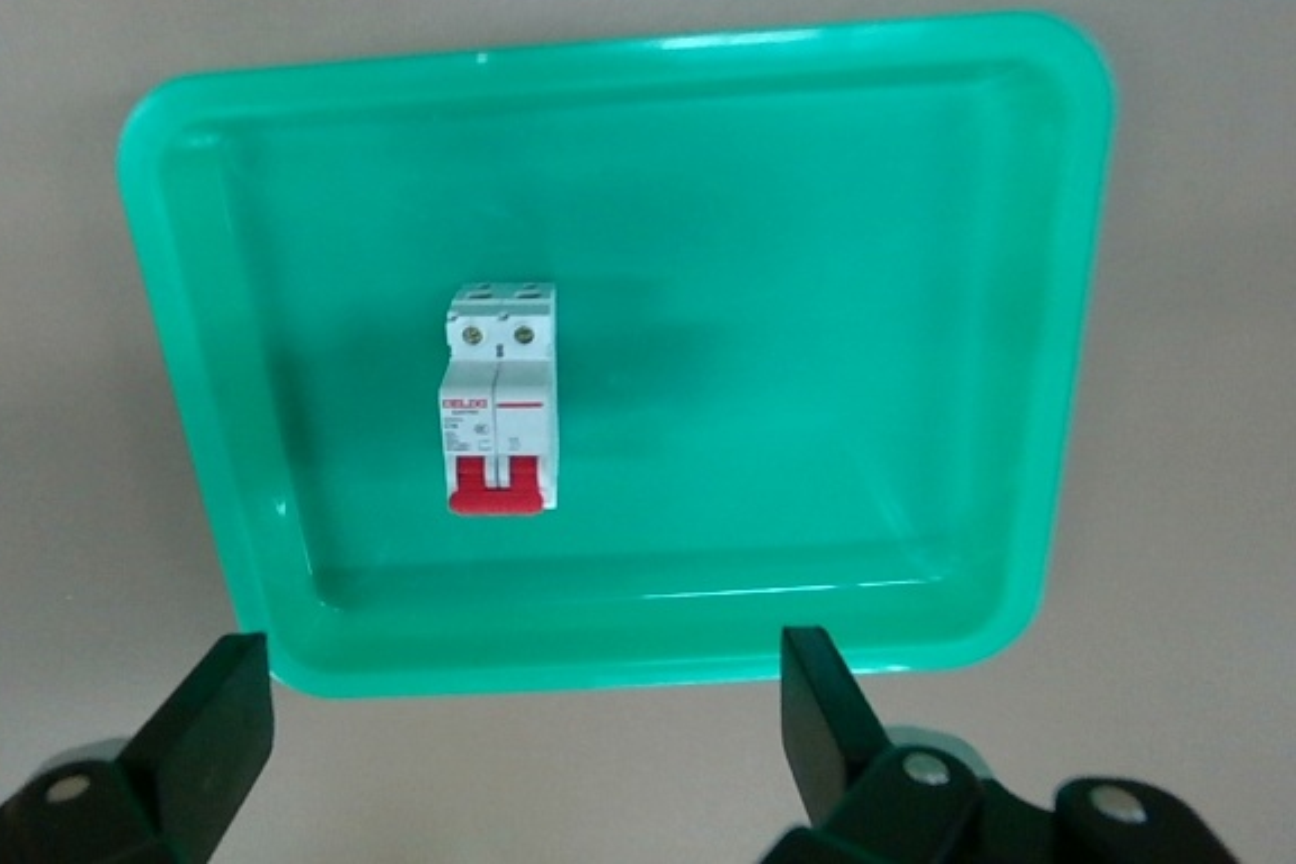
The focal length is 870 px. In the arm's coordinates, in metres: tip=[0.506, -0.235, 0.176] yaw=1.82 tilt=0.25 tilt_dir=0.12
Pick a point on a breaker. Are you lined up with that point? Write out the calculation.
Breaker: at (499, 382)
Where the gripper would land: (560, 339)
Error right in the image ≈ -0.019 m
Error up in the image ≈ -0.005 m
Image right, in the arm's axes = (cos(yaw), sin(yaw)) = (cos(1.82), sin(1.82)) = (-0.247, 0.969)
Image up, in the arm's axes = (-sin(yaw), cos(yaw)) = (-0.969, -0.247)
Move = error right × image right + error up × image up = -0.019 × (-0.247, 0.969) + (-0.005) × (-0.969, -0.247) = (0.010, -0.017) m
Target = tip + move = (0.506, -0.235) + (0.010, -0.017) = (0.516, -0.252) m
Length of the move = √(0.010² + (-0.017)²) = 0.01972 m
Lined up (within 0.02 m)? 0.01972 < 0.02, so yes
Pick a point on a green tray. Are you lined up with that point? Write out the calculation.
Green tray: at (814, 236)
Where the gripper would land: (560, 339)
Error right in the image ≈ 0.094 m
Error up in the image ≈ 0.029 m
Image right, in the arm's axes = (cos(yaw), sin(yaw)) = (cos(1.82), sin(1.82)) = (-0.247, 0.969)
Image up, in the arm's axes = (-sin(yaw), cos(yaw)) = (-0.969, -0.247)
Move = error right × image right + error up × image up = 0.094 × (-0.247, 0.969) + 0.029 × (-0.969, -0.247) = (-0.051, 0.084) m
Target = tip + move = (0.506, -0.235) + (-0.051, 0.084) = (0.455, -0.151) m
Length of the move = √((-0.051)² + 0.084²) = 0.098 m
Lined up (within 0.02 m)? 0.098 ≥ 0.02, so no
